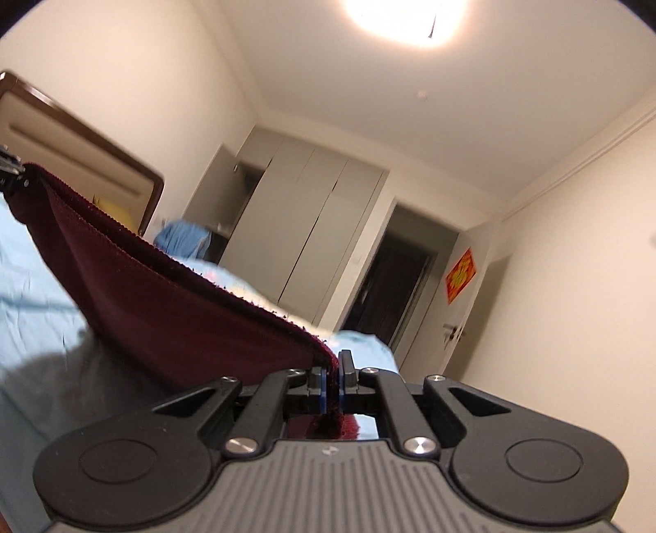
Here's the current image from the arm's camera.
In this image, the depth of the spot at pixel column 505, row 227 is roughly 2.9 m.
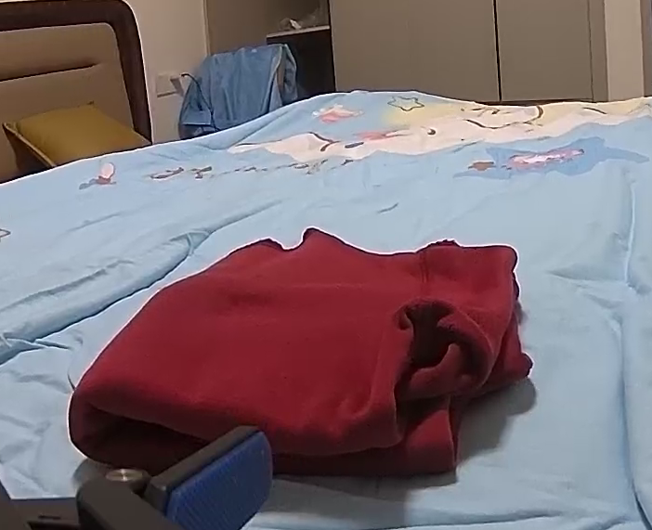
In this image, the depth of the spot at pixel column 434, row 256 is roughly 0.5 m.
